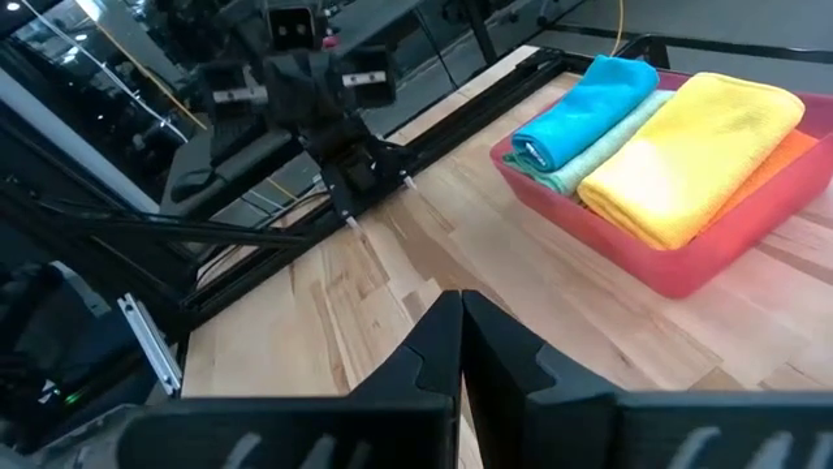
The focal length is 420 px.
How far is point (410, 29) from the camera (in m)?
0.99
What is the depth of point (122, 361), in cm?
65.0
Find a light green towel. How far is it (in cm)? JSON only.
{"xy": [609, 134], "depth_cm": 41.7}
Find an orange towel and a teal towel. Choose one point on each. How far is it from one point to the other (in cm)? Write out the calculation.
Orange towel: pixel (790, 154), depth ≈ 32.7 cm
Teal towel: pixel (587, 95), depth ≈ 45.1 cm
Offset in the image plane ≈ 14.1 cm
Depth offset = 45.1 - 32.7 = 12.4 cm
Straight-line distance = √(offset in the image plane² + depth offset²) = √(14.1² + 12.4²) = 18.8 cm
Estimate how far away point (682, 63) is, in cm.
209.2
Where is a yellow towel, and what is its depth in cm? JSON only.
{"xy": [689, 143], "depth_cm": 35.3}
